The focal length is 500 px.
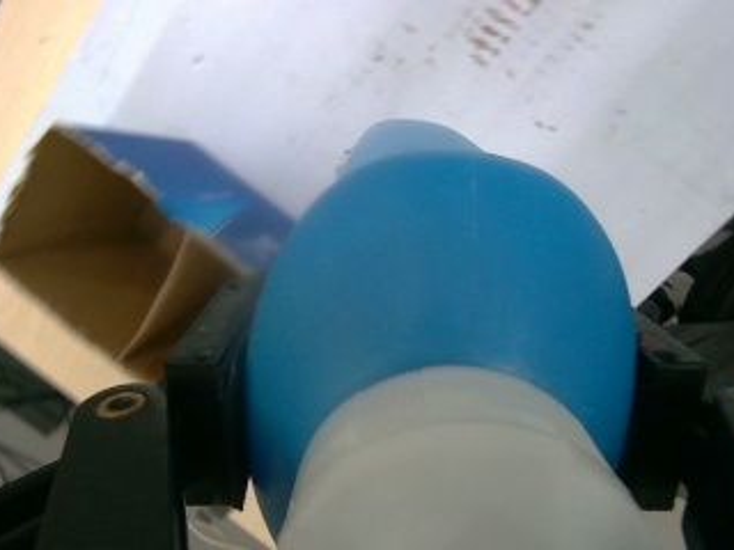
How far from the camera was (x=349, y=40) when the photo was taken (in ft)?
1.291

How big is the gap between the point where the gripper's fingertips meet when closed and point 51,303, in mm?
273

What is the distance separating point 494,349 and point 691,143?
1.350 feet

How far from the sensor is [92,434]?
0.063 meters

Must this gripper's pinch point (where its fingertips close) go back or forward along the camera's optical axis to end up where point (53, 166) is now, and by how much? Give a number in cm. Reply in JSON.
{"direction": "forward", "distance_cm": 18.0}

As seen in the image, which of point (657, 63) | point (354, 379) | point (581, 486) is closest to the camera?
point (581, 486)

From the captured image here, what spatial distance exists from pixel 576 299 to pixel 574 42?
0.376 metres

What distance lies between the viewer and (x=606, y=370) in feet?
0.241

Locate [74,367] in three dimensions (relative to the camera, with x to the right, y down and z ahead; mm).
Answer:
(-306, 97, 514)

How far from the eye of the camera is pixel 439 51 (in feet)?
1.274

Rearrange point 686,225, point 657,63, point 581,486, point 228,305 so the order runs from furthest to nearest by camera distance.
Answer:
point 686,225, point 657,63, point 228,305, point 581,486

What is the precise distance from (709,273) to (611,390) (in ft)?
2.201

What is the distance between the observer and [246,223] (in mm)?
339

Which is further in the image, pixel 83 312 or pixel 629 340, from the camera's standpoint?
pixel 83 312

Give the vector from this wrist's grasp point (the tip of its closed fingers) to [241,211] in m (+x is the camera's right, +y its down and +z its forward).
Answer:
(-0.096, -0.052, 0.236)

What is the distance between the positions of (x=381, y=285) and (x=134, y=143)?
0.304m

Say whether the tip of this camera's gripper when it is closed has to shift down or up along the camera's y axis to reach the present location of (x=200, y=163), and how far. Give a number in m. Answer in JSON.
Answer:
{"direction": "up", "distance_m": 0.094}

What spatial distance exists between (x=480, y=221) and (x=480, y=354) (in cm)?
2.0

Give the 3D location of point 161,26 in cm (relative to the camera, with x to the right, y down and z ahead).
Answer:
(-16.9, -20.5, 40.6)

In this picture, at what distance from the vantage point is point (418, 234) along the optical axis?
7.3 centimetres

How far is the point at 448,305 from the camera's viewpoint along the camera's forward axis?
0.069 metres

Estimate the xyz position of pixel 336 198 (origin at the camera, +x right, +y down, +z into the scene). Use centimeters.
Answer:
(-0.5, -1.2, 8.0)

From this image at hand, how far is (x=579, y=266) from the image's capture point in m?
0.075

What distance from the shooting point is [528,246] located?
7.3 cm

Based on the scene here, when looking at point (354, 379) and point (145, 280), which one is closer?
point (354, 379)

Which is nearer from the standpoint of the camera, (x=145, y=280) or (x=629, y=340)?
(x=629, y=340)
